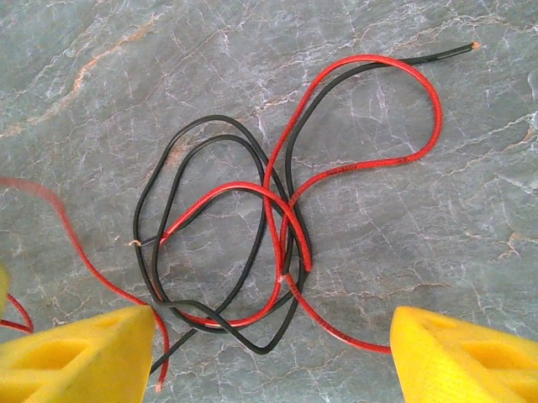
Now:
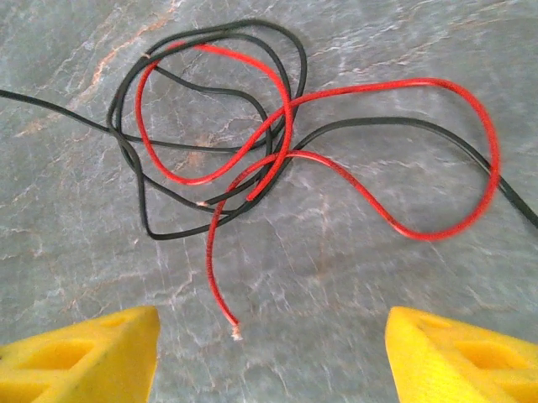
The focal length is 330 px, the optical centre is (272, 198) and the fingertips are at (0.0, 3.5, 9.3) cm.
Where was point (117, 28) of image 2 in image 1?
[98, 37]
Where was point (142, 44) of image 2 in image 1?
[122, 54]
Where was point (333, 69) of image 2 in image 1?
[297, 80]
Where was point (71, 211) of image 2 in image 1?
[52, 211]
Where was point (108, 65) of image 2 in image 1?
[89, 71]
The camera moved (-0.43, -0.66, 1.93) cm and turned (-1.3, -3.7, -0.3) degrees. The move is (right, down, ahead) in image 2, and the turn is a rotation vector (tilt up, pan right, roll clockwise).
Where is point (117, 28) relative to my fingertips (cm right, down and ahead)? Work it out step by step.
Same point in image 1: (98, 37)
Lens distortion: small
Without the rotation = (98, 37) rotated by (1.3, 3.7, 0.3) degrees = (123, 32)
Parallax in x = 123 − 117 = 6 px, too small to triangulate
Depth ≈ 23.7 cm
Right of the camera ≈ -11.3 cm
Down from the camera ≈ -12.4 cm
From the fingertips = (right, down, depth) − fingertips = (-11.3, -12.4, 23.7) − (0.0, 3.5, 9.3) = (-11.3, -15.9, 14.4) cm
Is that point where the fingertips would close? no
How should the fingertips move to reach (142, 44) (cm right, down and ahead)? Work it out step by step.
Same point in image 1: (122, 54)
Lens distortion: small
Without the rotation = (122, 54) rotated by (1.3, 3.7, 0.3) degrees = (146, 48)
Parallax in x = 146 − 142 = 4 px, too small to triangulate
Depth ≈ 22.6 cm
Right of the camera ≈ -9.0 cm
Down from the camera ≈ -10.7 cm
From the fingertips = (right, down, depth) − fingertips = (-9.0, -10.7, 22.6) − (0.0, 3.5, 9.3) = (-9.0, -14.2, 13.3) cm
Is that point where the fingertips would close? no
